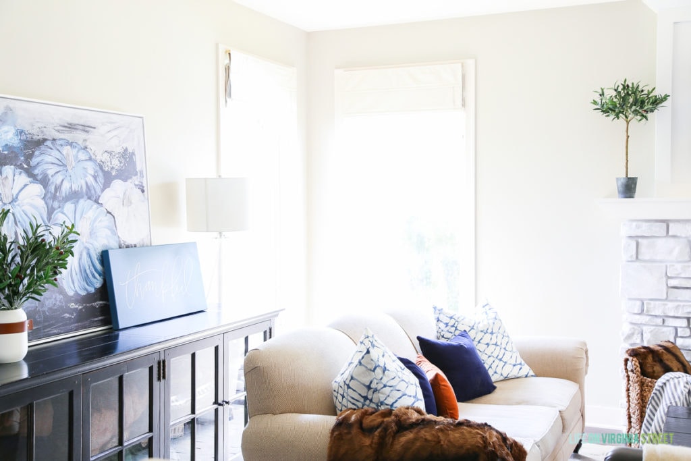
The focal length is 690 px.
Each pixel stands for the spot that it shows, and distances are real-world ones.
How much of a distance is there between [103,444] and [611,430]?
3.20 meters

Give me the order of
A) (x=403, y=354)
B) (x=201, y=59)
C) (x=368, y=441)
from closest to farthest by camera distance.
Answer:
(x=368, y=441) < (x=403, y=354) < (x=201, y=59)

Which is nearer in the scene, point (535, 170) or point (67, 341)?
point (67, 341)

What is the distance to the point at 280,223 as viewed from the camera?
4.89 metres

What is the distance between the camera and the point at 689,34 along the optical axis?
4.18 meters

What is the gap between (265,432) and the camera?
7.66 ft

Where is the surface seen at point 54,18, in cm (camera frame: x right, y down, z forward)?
(-125, -92, 300)

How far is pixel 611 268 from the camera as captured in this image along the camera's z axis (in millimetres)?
4488

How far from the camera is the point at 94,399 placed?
8.08ft

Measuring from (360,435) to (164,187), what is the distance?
2.04 m

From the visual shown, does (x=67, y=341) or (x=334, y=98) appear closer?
(x=67, y=341)

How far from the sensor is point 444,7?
4.57m

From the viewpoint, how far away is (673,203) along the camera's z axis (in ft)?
13.4

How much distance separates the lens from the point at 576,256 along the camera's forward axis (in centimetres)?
456

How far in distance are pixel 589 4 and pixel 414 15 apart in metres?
1.13

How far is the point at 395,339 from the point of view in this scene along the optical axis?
10.4 feet

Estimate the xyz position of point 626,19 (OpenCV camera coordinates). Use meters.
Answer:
(1.78, -1.33, 4.39)

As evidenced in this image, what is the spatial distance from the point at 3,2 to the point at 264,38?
6.84 feet

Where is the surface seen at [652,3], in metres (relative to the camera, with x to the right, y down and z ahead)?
(1.84, -1.36, 4.16)

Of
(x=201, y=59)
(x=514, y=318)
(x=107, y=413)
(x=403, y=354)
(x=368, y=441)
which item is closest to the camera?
(x=368, y=441)

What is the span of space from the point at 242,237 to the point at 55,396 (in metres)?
2.28

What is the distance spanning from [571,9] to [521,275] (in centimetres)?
177

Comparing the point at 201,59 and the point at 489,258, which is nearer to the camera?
the point at 201,59
